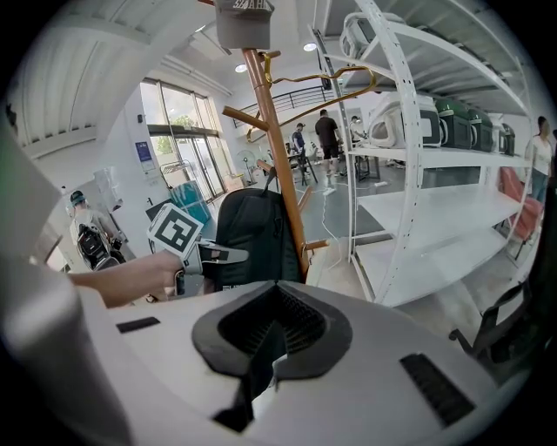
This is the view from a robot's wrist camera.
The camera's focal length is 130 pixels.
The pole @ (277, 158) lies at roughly 0.27 m from the camera.
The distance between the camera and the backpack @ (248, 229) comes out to 0.28 m.
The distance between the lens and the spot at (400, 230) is 0.38 m.
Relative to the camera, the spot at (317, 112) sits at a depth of 3.99 m.
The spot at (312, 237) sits 1.27 m from the camera.
